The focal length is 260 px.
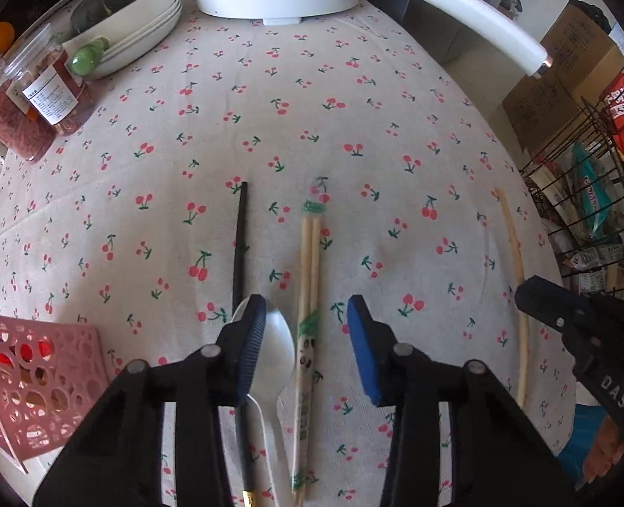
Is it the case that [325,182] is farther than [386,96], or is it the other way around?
[386,96]

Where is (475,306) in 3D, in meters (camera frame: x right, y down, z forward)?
(0.110, 0.037, 0.143)

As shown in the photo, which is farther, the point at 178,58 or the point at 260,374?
the point at 178,58

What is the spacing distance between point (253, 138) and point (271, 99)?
41 millimetres

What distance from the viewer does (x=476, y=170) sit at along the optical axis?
0.553ft

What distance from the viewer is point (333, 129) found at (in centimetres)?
16.5

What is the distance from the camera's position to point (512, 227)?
158mm

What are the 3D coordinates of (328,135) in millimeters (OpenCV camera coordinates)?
(12, -82, 164)

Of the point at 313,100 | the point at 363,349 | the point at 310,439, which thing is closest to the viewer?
the point at 363,349

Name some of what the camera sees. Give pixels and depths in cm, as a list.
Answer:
- metal spoon [275, 359]: 12.2 cm
- black chopstick [239, 243]: 14.1 cm

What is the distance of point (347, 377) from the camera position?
130 mm

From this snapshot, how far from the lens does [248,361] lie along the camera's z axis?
8.5cm

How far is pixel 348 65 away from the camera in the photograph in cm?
18.3

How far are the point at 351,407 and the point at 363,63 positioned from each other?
27.2 centimetres

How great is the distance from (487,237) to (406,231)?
2.76 inches

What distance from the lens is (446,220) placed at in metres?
0.156

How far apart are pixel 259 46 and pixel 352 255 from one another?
0.215 metres

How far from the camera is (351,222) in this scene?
0.151 m
